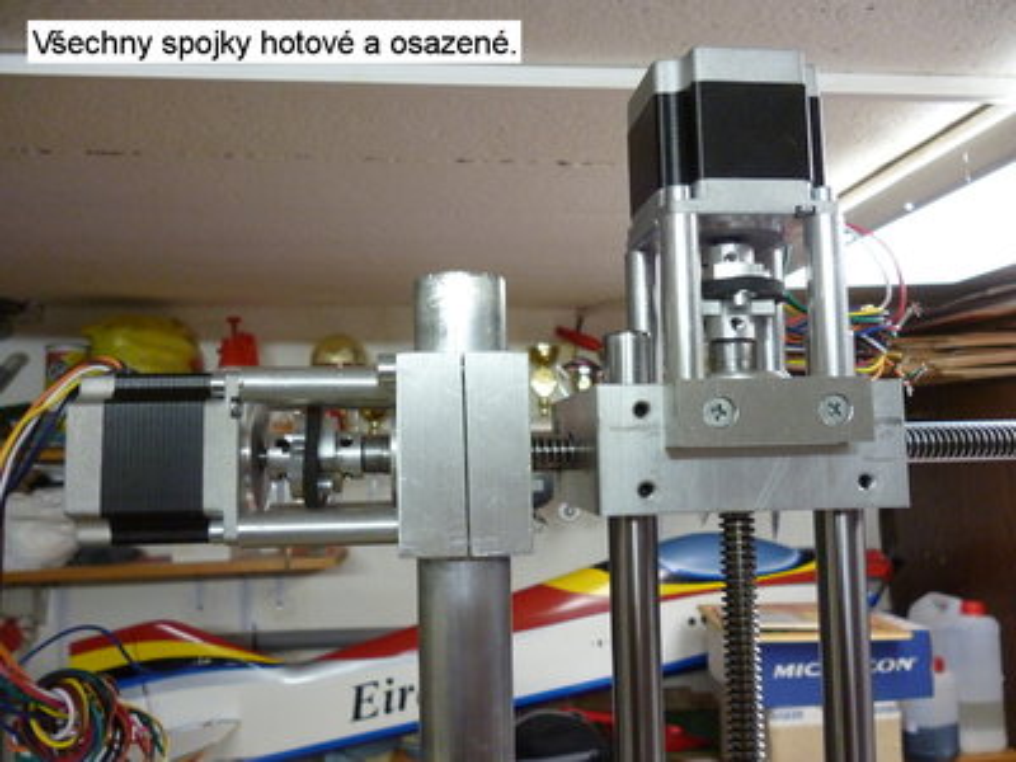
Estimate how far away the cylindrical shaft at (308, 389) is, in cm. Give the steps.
Edge pixels: (237, 386), (392, 387)
Actual size: about 5.3 cm
Size in pixels = sqrt((392 - 237)^2 + (387 - 386)^2) = 155 px
Focal length: about 820 px
Depth = focal length * actual size / size in pixels = 820 * 5.3 / 155 = 28.0 cm
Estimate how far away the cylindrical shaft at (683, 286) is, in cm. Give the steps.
Edge pixels: (680, 212), (685, 379)
Actual size: about 5.4 cm
Size in pixels = sqrt((685 - 680)^2 + (379 - 212)^2) = 167 px
Depth = focal length * actual size / size in pixels = 820 * 5.4 / 167 = 26.5 cm
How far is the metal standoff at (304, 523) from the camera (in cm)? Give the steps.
Edge pixels: (209, 526), (398, 524)
Actual size: about 6.4 cm
Size in pixels = sqrt((398 - 209)^2 + (526 - 524)^2) = 189 px
Depth = focal length * actual size / size in pixels = 820 * 6.4 / 189 = 27.8 cm
